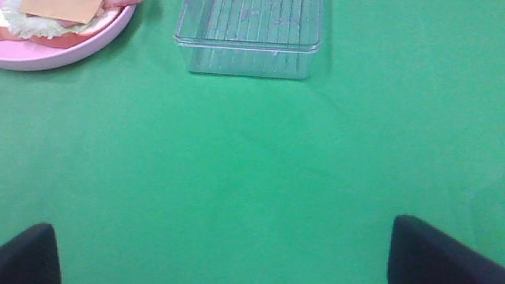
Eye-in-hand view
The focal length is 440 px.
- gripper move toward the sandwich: 0.15 meters left; 0.04 meters up; 0.36 meters forward
